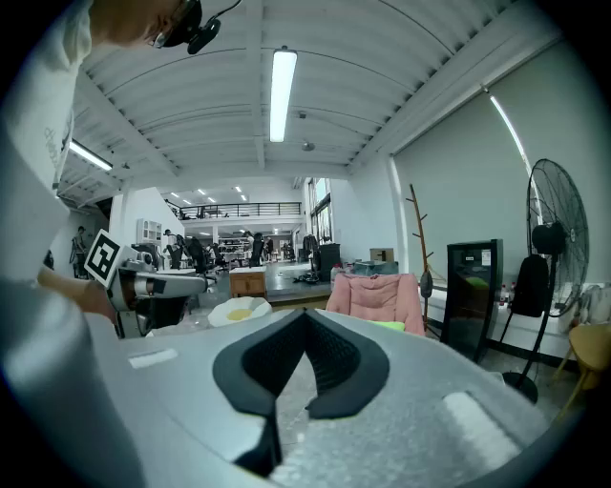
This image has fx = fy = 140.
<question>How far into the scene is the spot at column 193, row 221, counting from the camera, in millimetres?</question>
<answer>4555</answer>
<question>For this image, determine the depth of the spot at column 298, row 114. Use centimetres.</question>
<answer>156.4</answer>
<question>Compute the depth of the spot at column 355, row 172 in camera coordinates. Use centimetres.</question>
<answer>282.9</answer>
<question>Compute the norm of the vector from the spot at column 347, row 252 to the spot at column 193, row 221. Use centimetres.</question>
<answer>542.1</answer>
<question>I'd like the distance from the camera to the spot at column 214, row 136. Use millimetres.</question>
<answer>1661</answer>
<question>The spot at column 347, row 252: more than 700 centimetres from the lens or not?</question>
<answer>No.</answer>
